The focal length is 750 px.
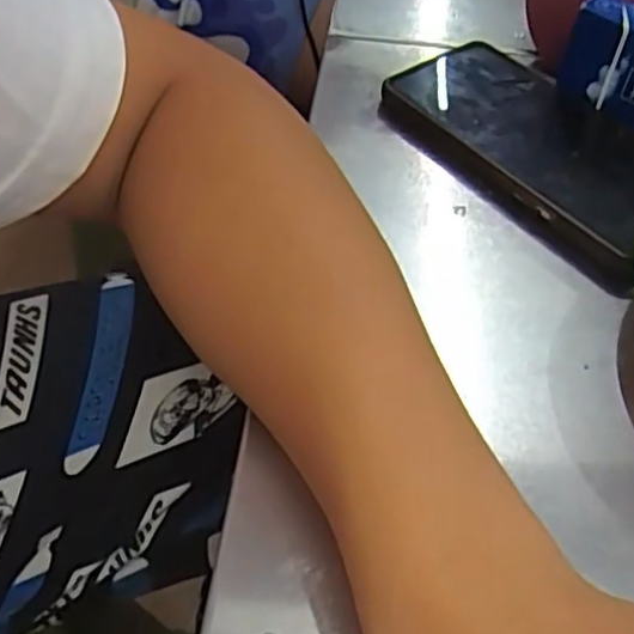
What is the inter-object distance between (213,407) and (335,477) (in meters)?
0.21

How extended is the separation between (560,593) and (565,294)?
146 mm

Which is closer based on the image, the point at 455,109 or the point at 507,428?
the point at 507,428

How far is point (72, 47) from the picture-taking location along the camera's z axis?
257 mm

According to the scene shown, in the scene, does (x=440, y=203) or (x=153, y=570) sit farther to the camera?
(x=153, y=570)

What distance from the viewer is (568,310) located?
0.30m

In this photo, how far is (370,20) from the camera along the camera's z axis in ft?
1.43

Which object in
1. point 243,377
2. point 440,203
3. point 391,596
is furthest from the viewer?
point 440,203

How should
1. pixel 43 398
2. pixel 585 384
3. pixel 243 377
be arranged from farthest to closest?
1. pixel 43 398
2. pixel 585 384
3. pixel 243 377

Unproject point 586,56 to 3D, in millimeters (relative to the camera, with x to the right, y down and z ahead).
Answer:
(140, -134, 367)

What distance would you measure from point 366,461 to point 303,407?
0.03 m

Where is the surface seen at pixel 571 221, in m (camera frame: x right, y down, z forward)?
(0.112, -0.042, 0.319)

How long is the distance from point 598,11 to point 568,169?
0.283ft

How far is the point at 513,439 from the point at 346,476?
0.09 m

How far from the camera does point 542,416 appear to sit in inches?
11.03

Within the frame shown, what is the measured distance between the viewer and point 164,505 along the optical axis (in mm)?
416

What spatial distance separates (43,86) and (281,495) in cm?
15.7

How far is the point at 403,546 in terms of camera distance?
7.82 inches

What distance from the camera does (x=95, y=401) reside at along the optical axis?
416 millimetres

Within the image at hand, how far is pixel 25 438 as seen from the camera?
1.338ft

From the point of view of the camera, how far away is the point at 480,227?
33.2cm

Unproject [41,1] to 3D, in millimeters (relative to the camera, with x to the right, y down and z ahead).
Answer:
(-93, -107, 254)

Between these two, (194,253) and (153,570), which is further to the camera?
(153,570)
